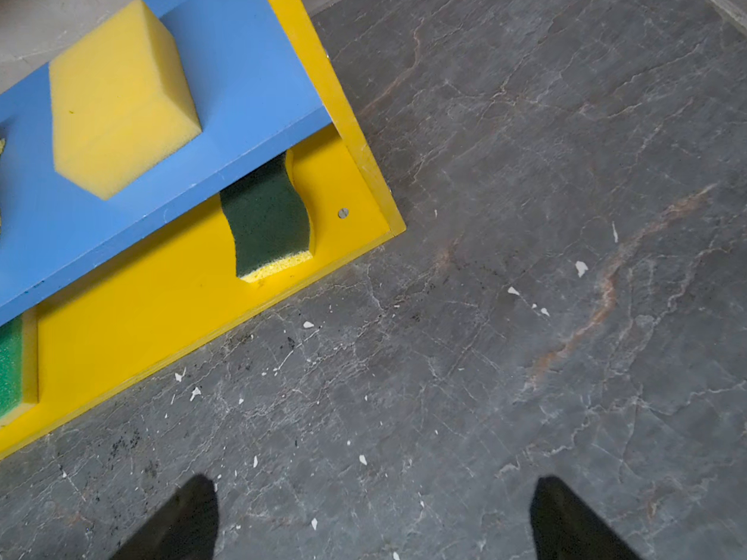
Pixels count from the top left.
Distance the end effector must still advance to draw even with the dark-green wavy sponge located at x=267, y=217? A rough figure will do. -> That'd be 25 cm.
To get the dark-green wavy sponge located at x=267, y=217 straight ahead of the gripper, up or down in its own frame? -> It's down.
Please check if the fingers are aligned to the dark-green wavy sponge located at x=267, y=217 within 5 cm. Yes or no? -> no
